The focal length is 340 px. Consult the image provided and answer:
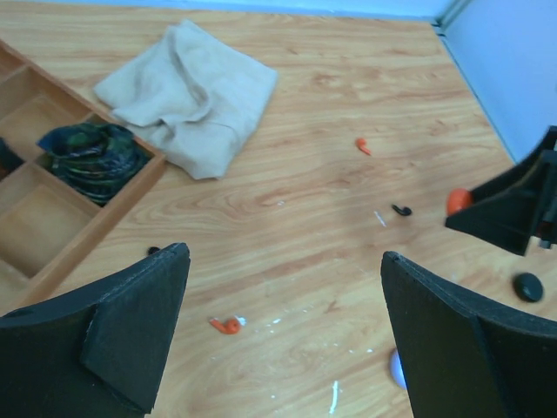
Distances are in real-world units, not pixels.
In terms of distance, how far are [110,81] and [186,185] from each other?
15.9cm

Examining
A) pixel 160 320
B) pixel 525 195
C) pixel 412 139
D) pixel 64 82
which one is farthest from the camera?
pixel 412 139

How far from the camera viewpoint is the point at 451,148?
629mm

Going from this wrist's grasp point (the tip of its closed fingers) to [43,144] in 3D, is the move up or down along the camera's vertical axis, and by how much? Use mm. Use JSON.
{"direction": "up", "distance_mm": 76}

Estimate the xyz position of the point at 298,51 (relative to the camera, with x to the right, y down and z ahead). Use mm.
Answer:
(26, -278, 587)

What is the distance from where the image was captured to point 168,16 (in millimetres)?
518

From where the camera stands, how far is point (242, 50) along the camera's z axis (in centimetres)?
54.3

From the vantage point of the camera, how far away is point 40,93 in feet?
1.292

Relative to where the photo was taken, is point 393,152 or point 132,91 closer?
point 132,91

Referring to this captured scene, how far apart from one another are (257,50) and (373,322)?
0.453 m

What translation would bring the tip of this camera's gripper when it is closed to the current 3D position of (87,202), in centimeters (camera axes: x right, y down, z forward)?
(-19.1, -2.8, 18.0)

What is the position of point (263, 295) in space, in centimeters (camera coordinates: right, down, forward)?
(-2.4, 9.9, 40.3)

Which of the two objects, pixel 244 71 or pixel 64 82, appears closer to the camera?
pixel 64 82

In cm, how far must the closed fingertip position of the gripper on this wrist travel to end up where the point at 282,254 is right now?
28.4

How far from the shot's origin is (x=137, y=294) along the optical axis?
0.100 metres

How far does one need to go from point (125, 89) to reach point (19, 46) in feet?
0.473

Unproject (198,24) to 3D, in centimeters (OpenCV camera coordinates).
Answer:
(-13.4, -29.6, 53.2)

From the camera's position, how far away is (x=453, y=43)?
832 mm

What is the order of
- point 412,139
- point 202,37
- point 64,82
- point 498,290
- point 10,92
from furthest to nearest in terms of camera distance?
point 412,139
point 498,290
point 202,37
point 64,82
point 10,92

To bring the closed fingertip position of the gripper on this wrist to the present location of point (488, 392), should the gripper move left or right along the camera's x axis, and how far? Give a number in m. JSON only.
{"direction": "right", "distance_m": 0.043}

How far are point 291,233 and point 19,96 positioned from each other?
350 mm

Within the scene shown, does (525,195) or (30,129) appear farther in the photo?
(30,129)

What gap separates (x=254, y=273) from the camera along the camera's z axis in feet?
1.342

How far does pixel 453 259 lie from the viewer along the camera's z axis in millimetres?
526

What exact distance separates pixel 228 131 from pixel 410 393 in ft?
1.174

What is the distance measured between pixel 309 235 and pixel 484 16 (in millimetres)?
700

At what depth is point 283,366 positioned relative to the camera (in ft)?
1.246
